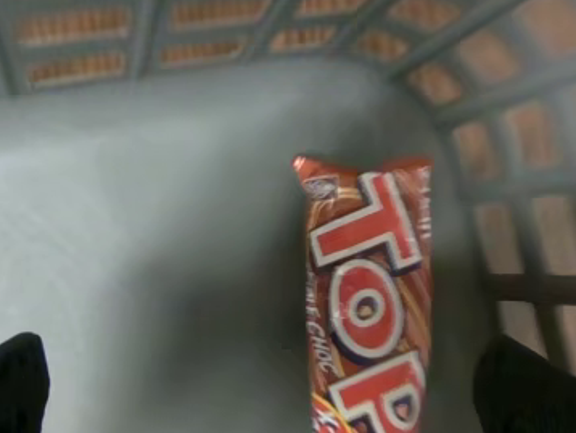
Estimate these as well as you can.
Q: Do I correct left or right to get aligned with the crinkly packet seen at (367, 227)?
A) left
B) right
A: B) right
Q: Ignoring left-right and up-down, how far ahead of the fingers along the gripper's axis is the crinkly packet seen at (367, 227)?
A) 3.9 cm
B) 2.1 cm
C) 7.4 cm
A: C) 7.4 cm
